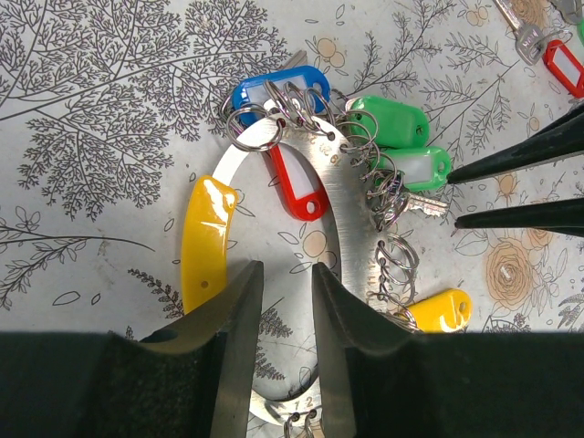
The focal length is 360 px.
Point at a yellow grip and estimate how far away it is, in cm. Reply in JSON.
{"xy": [213, 200], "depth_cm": 13.6}
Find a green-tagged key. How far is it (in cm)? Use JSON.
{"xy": [426, 166], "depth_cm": 17.3}
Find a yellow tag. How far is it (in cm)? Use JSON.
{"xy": [444, 312], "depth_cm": 18.0}
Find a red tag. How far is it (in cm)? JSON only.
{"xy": [560, 61], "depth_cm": 23.5}
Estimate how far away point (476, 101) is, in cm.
20.5
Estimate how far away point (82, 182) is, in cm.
12.8
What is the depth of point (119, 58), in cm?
13.5
